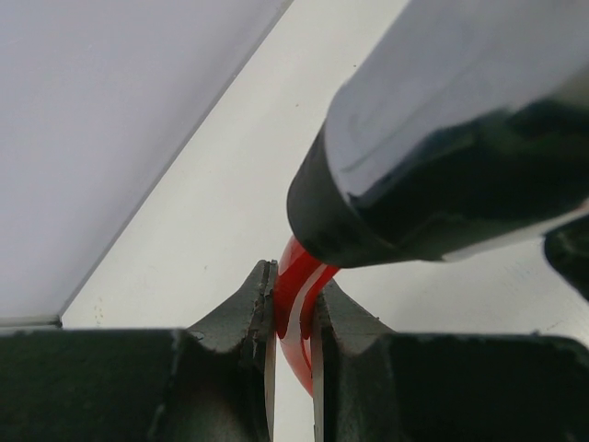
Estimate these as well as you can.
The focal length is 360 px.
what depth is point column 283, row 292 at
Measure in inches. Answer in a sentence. It's about 4.1 inches away.
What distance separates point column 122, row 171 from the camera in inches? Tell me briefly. Around 20.9 inches.
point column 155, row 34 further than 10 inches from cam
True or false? true
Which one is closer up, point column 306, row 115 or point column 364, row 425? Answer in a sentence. Point column 364, row 425 is closer.
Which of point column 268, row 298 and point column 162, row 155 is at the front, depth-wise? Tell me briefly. Point column 268, row 298, by the look of it.
